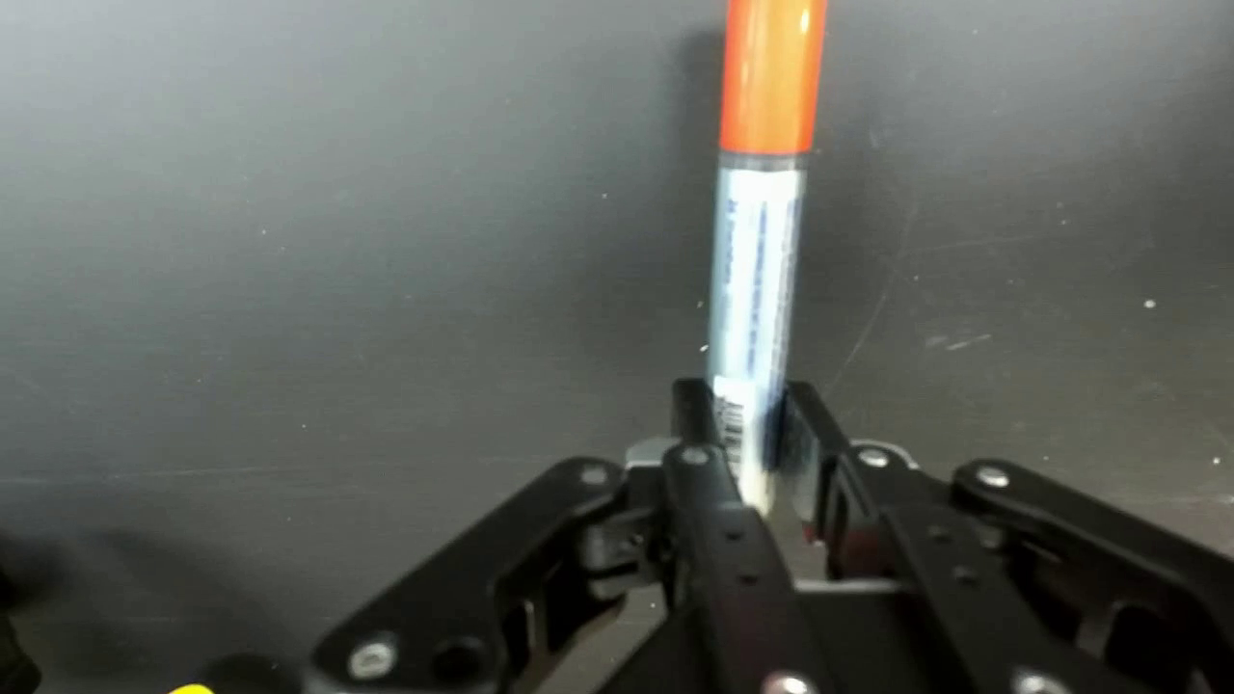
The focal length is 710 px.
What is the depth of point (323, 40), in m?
0.169
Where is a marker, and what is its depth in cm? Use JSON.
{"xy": [773, 44], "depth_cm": 13.3}
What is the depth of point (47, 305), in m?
0.198
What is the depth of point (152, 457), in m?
0.218
